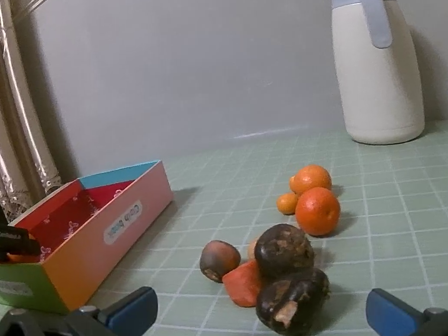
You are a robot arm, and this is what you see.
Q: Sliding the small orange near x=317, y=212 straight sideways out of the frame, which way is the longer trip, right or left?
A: left
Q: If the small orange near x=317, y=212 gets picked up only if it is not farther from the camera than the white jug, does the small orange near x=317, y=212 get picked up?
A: yes
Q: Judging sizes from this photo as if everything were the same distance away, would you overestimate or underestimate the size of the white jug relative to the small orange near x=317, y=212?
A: underestimate
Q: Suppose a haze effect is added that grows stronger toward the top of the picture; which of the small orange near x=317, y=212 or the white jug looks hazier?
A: the white jug
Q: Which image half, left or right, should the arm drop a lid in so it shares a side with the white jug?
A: right
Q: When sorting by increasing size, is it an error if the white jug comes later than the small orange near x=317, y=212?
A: no
